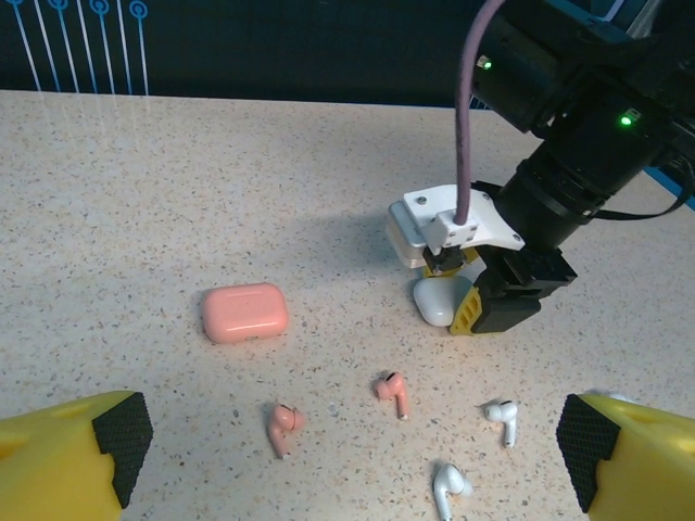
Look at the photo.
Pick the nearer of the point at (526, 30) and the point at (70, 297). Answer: the point at (526, 30)
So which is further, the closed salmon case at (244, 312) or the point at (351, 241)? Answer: the point at (351, 241)
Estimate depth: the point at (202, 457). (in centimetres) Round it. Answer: 25 centimeters
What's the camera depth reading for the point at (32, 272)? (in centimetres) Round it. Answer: 30 centimeters
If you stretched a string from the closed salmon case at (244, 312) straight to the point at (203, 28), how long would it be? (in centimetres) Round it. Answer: 37 centimeters
